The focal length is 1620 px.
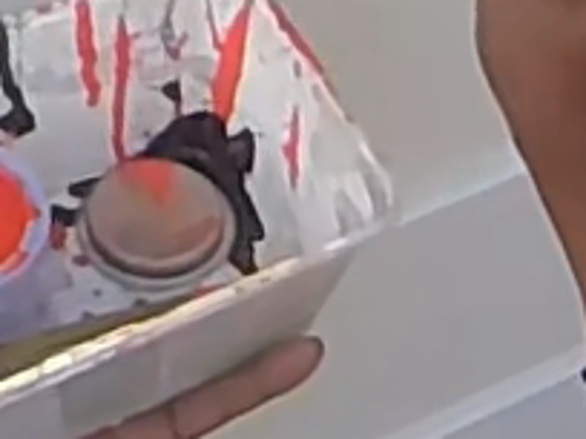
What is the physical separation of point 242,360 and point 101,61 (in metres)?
0.11

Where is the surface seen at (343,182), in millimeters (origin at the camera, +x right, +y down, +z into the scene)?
(16, -12, 511)

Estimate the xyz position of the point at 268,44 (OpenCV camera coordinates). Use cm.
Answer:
(-0.7, -5.6, 52.9)

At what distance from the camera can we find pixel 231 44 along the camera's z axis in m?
0.55

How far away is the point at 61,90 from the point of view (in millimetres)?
539

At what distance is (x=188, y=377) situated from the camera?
51.1cm

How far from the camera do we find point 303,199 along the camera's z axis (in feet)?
1.76

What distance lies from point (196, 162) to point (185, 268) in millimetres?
47

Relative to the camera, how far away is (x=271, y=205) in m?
0.56

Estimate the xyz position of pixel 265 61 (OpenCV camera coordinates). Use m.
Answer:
(-0.008, -0.051, 0.531)

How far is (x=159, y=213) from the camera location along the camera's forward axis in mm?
555

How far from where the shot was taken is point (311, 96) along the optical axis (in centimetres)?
51.7

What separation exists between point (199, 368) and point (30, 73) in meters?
0.11

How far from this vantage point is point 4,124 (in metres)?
0.54

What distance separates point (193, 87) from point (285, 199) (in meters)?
0.05

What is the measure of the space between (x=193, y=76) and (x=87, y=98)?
37 mm

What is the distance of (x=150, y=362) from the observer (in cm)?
49.9
